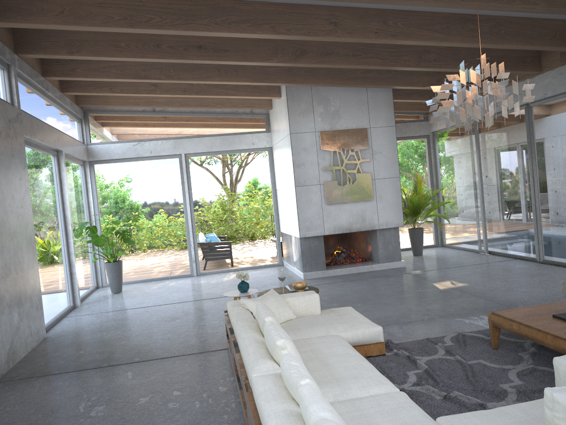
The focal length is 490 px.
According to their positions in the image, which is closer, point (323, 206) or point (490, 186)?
point (323, 206)

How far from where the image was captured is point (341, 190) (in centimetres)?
907

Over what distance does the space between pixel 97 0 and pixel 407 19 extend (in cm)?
370

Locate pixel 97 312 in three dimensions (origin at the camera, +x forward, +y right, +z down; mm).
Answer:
(7770, -2948, 1590)

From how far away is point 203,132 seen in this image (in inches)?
424

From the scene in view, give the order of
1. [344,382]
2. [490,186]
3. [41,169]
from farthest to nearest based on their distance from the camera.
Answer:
[490,186] > [41,169] > [344,382]

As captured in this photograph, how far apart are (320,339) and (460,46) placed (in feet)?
14.5

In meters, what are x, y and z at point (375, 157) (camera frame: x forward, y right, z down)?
(9.22, 1.73, -1.03)

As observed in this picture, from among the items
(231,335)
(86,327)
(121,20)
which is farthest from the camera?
(86,327)

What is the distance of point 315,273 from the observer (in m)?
9.06

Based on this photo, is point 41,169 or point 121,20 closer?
point 121,20

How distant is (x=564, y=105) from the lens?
7.64 m

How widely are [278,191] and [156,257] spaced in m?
3.02

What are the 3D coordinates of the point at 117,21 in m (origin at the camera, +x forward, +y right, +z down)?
(5.55, -1.88, -2.16)

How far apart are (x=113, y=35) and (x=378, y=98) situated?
4838 mm

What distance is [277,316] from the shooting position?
4777 millimetres

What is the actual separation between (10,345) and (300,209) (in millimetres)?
5145

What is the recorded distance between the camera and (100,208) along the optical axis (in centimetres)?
1042

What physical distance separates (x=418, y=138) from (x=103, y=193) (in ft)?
23.8

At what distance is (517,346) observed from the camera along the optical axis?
175 inches

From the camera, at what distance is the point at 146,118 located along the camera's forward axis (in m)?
10.6

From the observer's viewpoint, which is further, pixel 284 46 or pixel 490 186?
pixel 490 186

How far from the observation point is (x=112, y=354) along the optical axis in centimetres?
540
